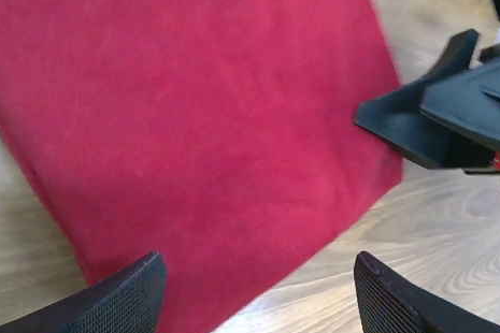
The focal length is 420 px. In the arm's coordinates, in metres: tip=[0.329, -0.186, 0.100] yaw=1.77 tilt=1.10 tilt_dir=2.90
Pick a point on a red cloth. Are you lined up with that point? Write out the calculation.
Red cloth: pixel (170, 89)
Where the gripper would land if lowered vertically: (182, 255)
Gap right in the picture ≈ -0.008 m
Gap up in the picture ≈ 0.075 m
Picture right, in the arm's axes = (cos(yaw), sin(yaw)) = (cos(1.77), sin(1.77)) = (-0.198, 0.980)
Picture up, in the arm's axes = (-sin(yaw), cos(yaw)) = (-0.980, -0.198)
Move = gap right × picture right + gap up × picture up = -0.008 × (-0.198, 0.980) + 0.075 × (-0.980, -0.198) = (-0.072, -0.023) m
New position = tip + move = (0.329, -0.186) + (-0.072, -0.023) = (0.257, -0.209) m
Distance to move = √((-0.072)² + (-0.023)²) = 0.076 m
Lined up (within 0.02 m)? 0.076 ≥ 0.02, so no
